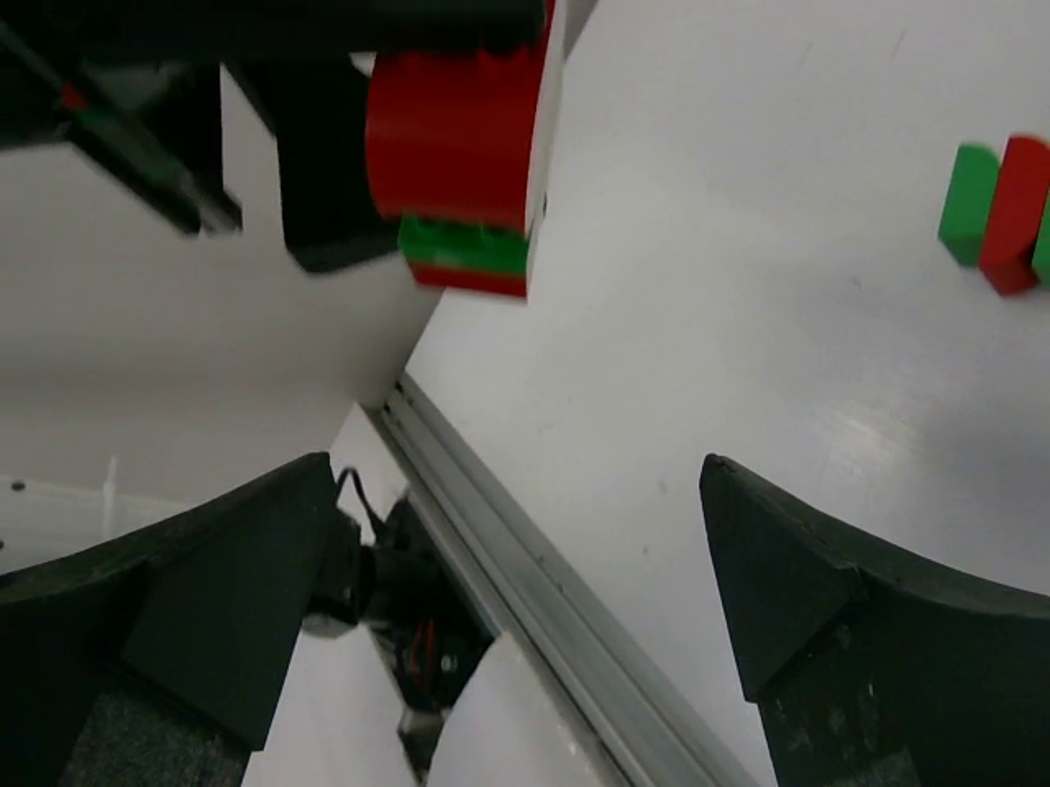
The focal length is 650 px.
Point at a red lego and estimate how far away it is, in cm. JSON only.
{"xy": [1022, 187], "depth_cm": 26.9}
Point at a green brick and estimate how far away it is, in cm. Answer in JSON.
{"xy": [972, 189], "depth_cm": 28.4}
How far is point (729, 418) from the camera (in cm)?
38.0
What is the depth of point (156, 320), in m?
0.64
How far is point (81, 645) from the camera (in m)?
0.07
